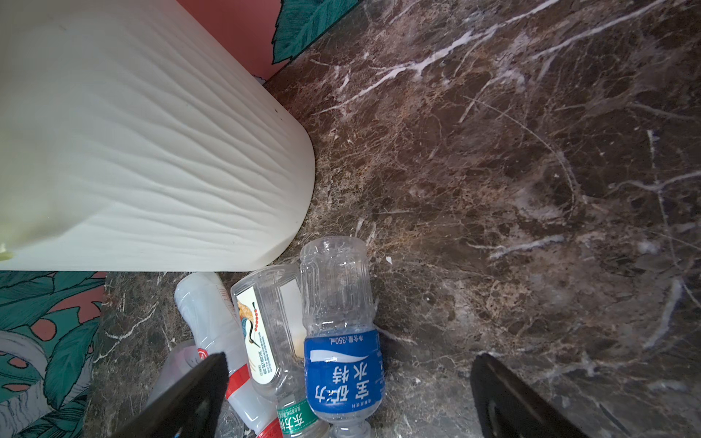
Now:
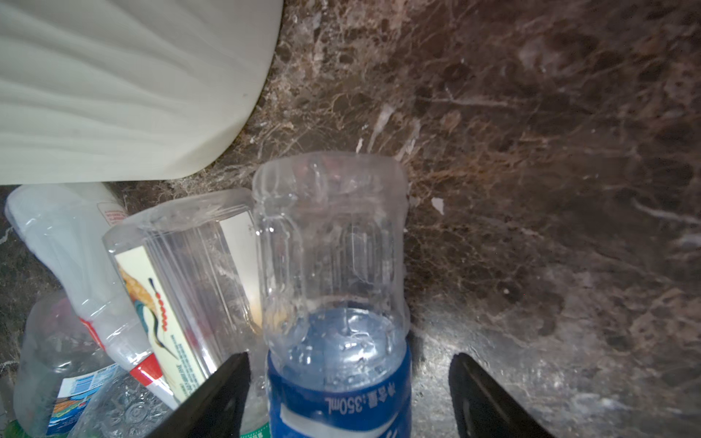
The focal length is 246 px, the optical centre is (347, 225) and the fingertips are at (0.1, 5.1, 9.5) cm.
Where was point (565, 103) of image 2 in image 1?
[430, 207]
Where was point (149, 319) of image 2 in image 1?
[248, 327]
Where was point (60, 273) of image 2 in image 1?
[193, 325]
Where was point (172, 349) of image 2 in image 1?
[257, 341]
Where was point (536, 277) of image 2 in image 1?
[439, 288]
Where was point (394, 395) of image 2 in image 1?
[362, 341]
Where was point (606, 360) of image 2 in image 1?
[482, 327]
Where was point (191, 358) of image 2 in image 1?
[267, 345]
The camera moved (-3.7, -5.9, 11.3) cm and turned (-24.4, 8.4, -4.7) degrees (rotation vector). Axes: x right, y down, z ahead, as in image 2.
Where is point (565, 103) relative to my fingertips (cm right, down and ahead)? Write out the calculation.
In image 1: (430, 207)
Lens distortion: small
Corrected for the turn = (430, 207) rotated by (24.4, -8.4, 4.7) degrees = (405, 101)
Disparity in x = 405 - 565 = -160 px
Pixels from centre = 405 - 347 = 58 px
Depth = (focal length * move right - pixels from centre * move ahead) / disparity = (246 * (-3.7) - 58 * 11.3) / (-160) = (-910.2 - 655.4) / (-160) = -1565.6 / (-160) = 9.8 cm
Right of the camera ~ 8.7 cm
Down from the camera ~ -4.5 cm
From the fingertips = (right, down, depth) - fingertips = (8.7, -4.5, 9.8) - (0.1, 5.1, 9.5) = (8.6, -9.6, 0.3) cm
If I closed now, would that point be between the fingertips? no
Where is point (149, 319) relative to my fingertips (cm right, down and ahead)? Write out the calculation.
In image 1: (248, 327)
Lens distortion: small
Corrected for the turn = (248, 327) rotated by (24.4, -8.4, 4.7) degrees = (208, 210)
Disparity in y = 210 - 319 = -109 px
Pixels from centre = 210 - 225 = -15 px
Depth = (focal length * move down - pixels from centre * move ahead) / disparity = (246 * (-5.9) - (-15) * 11.3) / (-109) = (-1451.4 - (-169.5)) / (-109) = -1281.9 / (-109) = 11.8 cm
Right of the camera ~ -9.5 cm
Down from the camera ~ 4.2 cm
From the fingertips = (right, down, depth) - fingertips = (-9.5, 4.2, 11.8) - (0.1, 5.1, 9.5) = (-9.6, -0.9, 2.3) cm
If I closed now, would that point be between the fingertips? no
